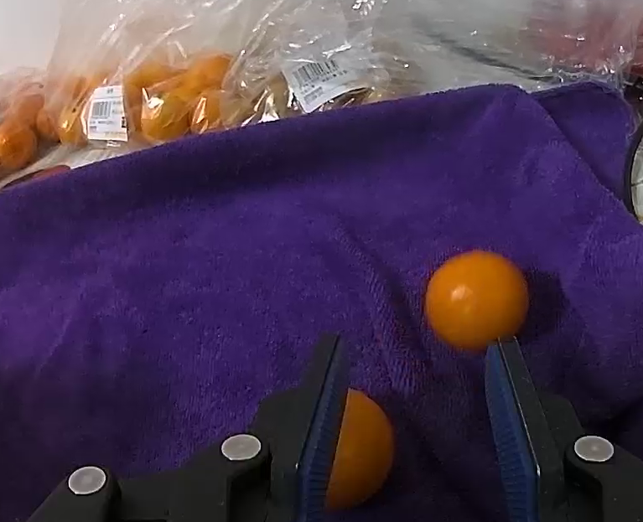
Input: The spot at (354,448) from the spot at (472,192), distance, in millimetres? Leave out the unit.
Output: 125
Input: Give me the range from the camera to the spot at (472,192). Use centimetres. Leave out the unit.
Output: 20.5
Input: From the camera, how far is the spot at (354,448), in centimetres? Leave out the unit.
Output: 12.0
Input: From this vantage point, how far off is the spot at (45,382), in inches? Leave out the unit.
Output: 7.6
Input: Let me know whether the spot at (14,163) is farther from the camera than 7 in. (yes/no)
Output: Yes.
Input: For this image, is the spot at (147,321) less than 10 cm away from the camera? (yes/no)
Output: No.
